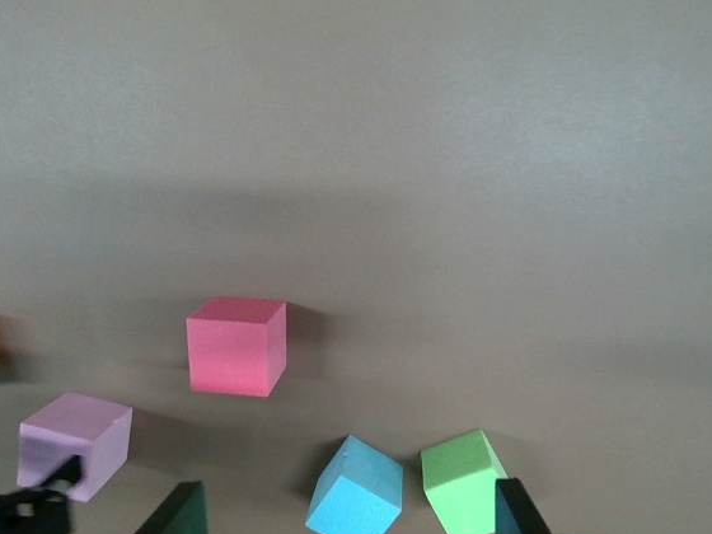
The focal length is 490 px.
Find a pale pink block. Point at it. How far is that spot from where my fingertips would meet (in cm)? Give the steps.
Where the fingertips would meet: at (352, 486), depth ≈ 16.4 cm
Pale pink block: at (85, 426), depth ≈ 40.3 cm
Ahead = object depth − fingertip depth = 40.3 − 16.4 = 23.9 cm
Right of the fingertips ≈ -23.6 cm
Down from the fingertips ≈ 3.9 cm
Straight-line distance = √(ahead² + right² + down²) = √(23.9² + (-23.6)² + 3.9²) = 33.8 cm
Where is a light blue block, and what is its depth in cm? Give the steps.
Location: (360, 488)
Edge pixels: (320, 475), (394, 520)
Size in pixels = √((394 − 320)² + (520 − 475)²) = 87 px
Actual size ≈ 7.6 cm
Distance from the camera = focal length × actual size ÷ size in pixels = 490 × 7.6 ÷ 87 = 42.8 cm
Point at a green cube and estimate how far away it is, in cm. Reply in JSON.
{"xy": [462, 467], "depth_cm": 39.6}
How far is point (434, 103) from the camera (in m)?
0.363
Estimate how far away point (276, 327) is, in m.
0.386
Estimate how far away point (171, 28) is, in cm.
35.6
